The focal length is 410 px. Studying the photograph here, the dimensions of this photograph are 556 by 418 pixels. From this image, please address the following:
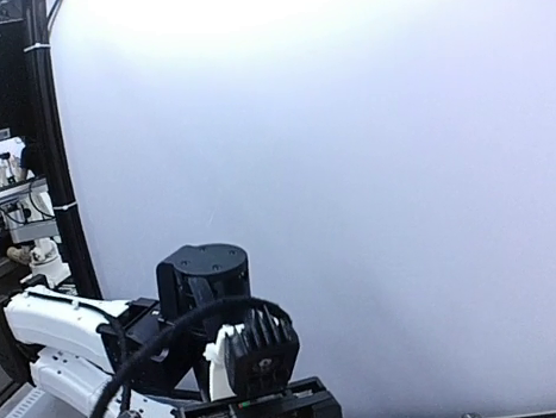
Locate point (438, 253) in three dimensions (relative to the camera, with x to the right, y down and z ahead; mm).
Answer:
(204, 55, 488)

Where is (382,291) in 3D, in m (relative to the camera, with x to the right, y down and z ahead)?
(0.138, 0.108, 0.519)

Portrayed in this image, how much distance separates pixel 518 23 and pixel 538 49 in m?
0.040

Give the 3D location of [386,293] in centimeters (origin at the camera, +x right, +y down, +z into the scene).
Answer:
(14.3, 11.2, 52.0)

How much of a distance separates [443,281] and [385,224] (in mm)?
112

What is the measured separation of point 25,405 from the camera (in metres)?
0.633

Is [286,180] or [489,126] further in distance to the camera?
[286,180]

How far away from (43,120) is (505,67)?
25.13 inches

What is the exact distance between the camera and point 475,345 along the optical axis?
51.0 centimetres

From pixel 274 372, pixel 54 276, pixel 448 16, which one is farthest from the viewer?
pixel 54 276

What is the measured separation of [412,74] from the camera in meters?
0.436

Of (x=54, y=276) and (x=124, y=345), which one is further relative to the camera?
(x=54, y=276)

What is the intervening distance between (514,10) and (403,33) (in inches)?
5.61

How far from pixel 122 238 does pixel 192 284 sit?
0.365m

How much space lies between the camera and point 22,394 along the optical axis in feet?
2.176

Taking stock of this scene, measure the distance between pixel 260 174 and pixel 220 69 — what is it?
0.141 m

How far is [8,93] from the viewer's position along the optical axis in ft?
2.089

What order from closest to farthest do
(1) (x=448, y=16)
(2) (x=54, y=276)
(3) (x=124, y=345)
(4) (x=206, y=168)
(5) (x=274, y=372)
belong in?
(5) (x=274, y=372) < (3) (x=124, y=345) < (1) (x=448, y=16) < (4) (x=206, y=168) < (2) (x=54, y=276)

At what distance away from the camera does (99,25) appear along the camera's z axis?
19.85 inches

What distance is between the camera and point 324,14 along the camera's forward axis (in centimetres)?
43.9

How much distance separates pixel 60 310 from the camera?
0.378 metres

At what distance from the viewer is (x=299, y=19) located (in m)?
0.447
